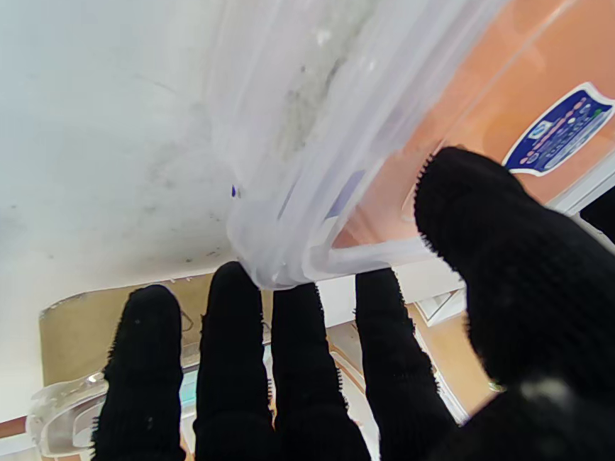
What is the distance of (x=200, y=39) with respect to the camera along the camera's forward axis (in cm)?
13.7

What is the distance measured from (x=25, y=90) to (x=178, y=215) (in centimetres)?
8.8

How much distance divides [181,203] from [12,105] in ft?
0.260

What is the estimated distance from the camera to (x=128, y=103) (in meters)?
0.145

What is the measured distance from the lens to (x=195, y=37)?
0.135 meters

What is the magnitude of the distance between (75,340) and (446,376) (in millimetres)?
639

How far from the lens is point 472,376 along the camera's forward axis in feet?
2.218

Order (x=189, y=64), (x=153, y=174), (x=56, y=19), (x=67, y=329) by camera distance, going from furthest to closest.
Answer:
(x=67, y=329) → (x=153, y=174) → (x=189, y=64) → (x=56, y=19)

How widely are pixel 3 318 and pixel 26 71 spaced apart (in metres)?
0.153

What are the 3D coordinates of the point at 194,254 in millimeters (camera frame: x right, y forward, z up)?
(-67, 243, -15)

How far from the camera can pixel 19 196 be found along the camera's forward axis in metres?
0.159

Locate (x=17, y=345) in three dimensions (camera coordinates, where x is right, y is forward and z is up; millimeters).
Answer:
(-170, 243, -68)

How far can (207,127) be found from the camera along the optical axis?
168 mm

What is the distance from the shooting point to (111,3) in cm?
11.8

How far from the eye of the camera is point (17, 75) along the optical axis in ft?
0.407

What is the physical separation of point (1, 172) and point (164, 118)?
0.191 feet

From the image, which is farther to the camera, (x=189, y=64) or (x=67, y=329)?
(x=67, y=329)

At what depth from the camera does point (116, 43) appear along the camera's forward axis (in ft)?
0.417

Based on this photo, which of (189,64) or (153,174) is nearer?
(189,64)

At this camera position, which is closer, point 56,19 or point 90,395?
point 56,19

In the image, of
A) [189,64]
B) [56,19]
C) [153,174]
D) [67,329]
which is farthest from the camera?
[67,329]

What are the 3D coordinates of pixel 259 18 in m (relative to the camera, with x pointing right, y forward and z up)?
(-0.015, 0.133, 0.070)

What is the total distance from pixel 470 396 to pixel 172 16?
724mm
